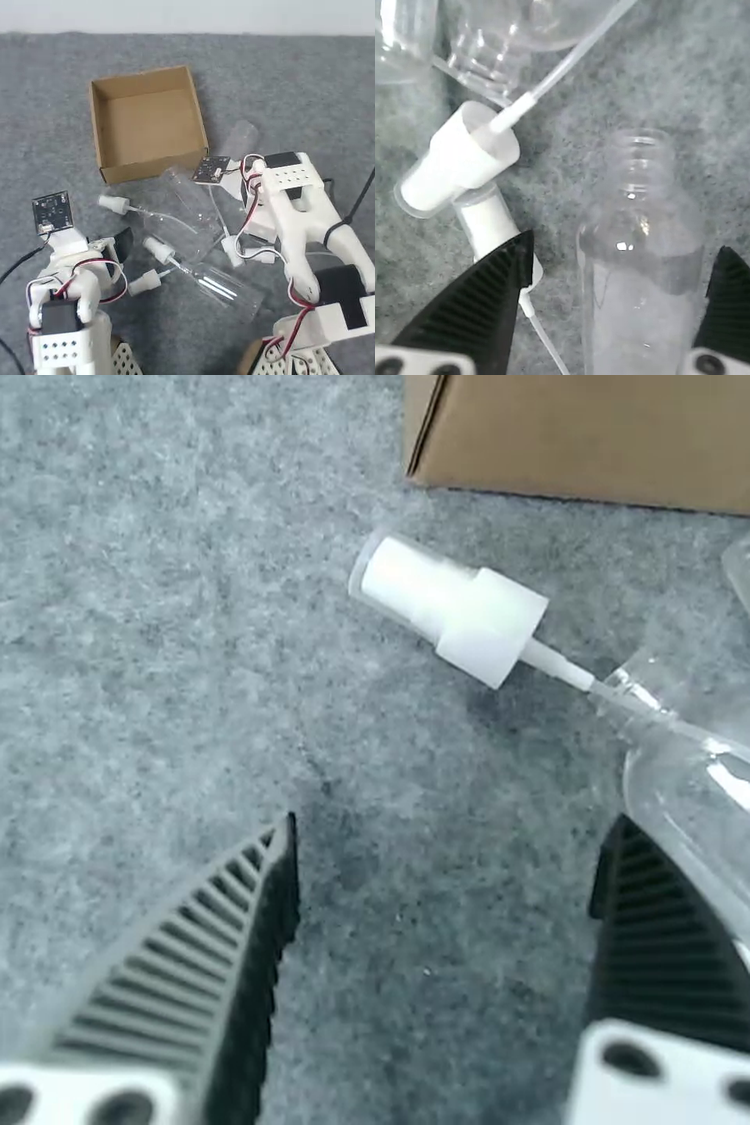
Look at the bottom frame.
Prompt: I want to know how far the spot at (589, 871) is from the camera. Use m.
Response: 0.146 metres

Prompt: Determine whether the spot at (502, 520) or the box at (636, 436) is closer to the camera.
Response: the box at (636, 436)

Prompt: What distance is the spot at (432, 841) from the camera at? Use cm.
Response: 14.5 centimetres

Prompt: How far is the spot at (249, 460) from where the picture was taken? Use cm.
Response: 15.8 centimetres

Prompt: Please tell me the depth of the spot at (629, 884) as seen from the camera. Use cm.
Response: 10.8 centimetres

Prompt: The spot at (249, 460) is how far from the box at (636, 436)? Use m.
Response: 0.082 metres

